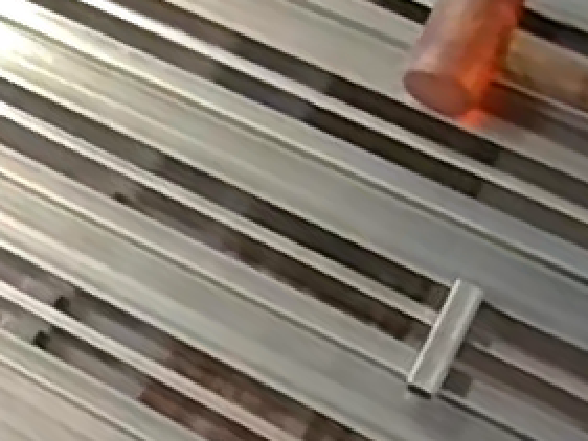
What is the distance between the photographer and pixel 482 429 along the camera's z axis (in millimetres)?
806

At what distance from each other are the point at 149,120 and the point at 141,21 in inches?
3.75

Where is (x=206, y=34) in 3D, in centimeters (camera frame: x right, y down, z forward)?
(-7.1, -15.0, 96.3)

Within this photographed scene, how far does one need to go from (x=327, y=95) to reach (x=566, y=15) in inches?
7.93

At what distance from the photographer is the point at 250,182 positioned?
2.956 feet

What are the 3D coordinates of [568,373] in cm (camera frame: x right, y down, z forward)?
(18.6, 10.4, 82.9)

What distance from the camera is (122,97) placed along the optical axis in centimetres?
93.7

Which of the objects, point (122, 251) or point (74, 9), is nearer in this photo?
point (122, 251)

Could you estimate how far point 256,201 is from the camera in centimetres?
89.4

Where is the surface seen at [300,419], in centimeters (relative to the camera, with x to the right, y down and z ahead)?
(0.4, 14.0, 85.7)

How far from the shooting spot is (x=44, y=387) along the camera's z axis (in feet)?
2.723

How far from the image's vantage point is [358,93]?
3.050ft

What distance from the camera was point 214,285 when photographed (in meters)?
0.863

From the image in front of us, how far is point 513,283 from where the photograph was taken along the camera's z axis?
2.799 ft

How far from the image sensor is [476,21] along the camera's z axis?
0.867 m

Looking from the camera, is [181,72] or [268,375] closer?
[268,375]

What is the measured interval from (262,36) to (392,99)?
0.400ft

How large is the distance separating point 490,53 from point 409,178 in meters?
0.109

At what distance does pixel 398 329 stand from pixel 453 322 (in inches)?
2.13

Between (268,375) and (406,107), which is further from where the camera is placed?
(406,107)

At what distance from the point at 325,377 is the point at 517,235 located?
0.177 m
